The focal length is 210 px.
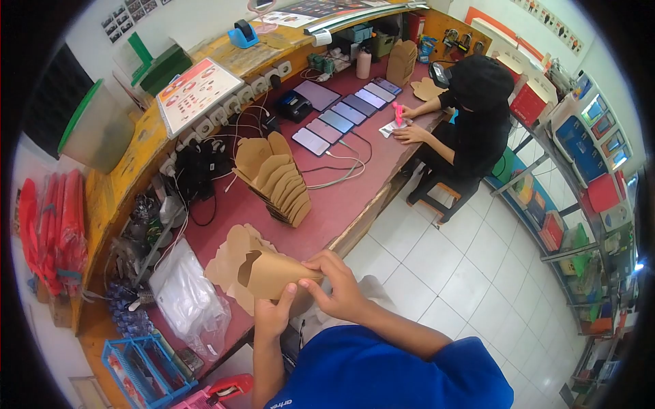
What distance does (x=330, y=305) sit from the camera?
0.306 m

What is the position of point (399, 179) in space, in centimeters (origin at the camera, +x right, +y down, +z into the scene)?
(46.8, -24.9, 139.3)

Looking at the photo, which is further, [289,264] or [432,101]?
[432,101]

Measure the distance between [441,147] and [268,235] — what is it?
30.53 inches

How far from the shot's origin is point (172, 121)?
37.9cm

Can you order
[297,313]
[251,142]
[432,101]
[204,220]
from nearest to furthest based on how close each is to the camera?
1. [297,313]
2. [251,142]
3. [204,220]
4. [432,101]

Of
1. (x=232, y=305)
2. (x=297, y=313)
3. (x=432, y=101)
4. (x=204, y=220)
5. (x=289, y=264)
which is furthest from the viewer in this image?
(x=432, y=101)

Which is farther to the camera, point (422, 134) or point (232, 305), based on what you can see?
point (422, 134)

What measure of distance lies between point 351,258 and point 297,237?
78.6 centimetres

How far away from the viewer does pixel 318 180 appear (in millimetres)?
769

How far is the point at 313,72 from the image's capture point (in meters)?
0.945

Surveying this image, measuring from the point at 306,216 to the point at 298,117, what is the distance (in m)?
0.439

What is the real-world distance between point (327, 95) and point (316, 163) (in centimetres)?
40.7

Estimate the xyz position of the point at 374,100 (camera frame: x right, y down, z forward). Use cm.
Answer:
(20.4, -54.9, 88.3)

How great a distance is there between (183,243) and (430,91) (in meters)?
1.385

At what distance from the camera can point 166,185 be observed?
2.294ft

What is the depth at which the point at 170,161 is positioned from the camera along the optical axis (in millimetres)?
682

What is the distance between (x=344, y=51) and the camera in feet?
2.947

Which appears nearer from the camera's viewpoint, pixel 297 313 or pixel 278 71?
pixel 297 313

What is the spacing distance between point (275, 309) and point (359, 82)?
42.34 inches

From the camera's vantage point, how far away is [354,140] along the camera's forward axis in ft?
2.687

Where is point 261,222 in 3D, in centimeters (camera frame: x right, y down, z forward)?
(-25.3, 2.6, 72.6)

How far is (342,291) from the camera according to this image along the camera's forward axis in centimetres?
30.7
